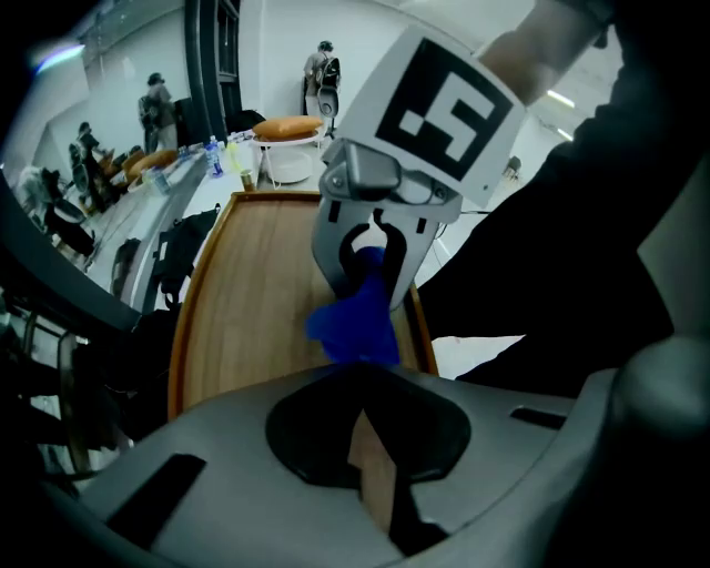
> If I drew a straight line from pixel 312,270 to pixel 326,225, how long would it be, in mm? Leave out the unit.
116
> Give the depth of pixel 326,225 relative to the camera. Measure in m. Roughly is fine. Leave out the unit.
0.11
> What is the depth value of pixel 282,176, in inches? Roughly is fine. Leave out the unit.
52
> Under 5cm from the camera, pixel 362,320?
no
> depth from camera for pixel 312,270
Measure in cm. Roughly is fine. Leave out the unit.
22
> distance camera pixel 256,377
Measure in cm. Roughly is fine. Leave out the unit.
14
